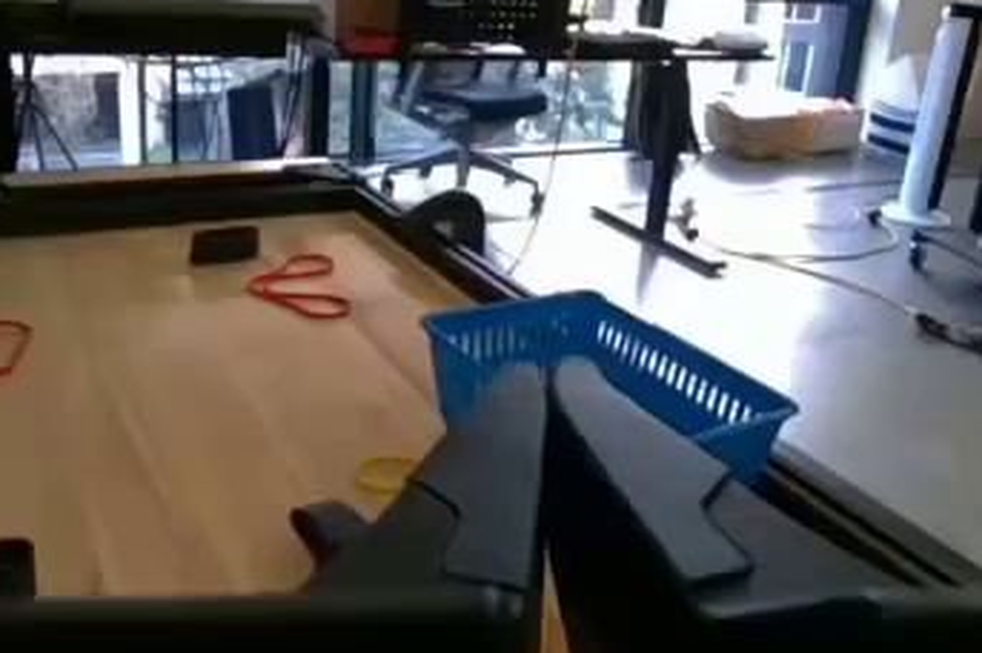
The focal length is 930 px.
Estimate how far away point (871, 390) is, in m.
2.410
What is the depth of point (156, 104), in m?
2.954
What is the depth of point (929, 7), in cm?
438.7
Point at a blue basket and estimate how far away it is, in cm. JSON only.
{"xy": [539, 342], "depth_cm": 50.1}
